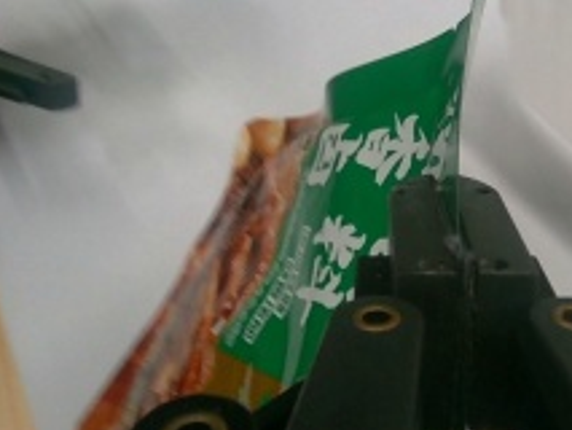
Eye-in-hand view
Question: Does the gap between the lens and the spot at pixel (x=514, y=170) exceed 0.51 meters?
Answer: No.

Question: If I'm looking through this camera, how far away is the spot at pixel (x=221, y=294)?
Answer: 0.269 meters.

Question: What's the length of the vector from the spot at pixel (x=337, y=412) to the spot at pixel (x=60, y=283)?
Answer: 0.272 meters.

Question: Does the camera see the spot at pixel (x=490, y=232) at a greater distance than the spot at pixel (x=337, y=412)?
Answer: Yes.

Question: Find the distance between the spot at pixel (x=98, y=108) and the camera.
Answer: 0.358 meters.

